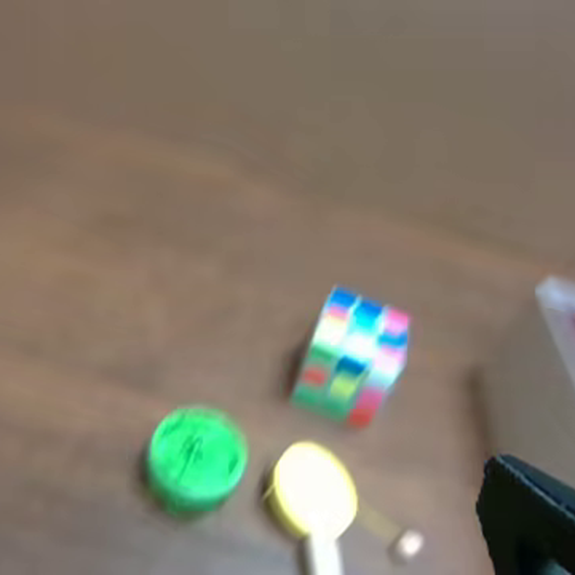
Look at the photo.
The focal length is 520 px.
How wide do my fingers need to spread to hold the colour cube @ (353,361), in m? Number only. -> 0.055
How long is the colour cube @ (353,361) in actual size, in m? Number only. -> 0.084
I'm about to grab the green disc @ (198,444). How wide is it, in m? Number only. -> 0.052
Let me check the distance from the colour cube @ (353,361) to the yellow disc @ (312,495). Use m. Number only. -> 0.084
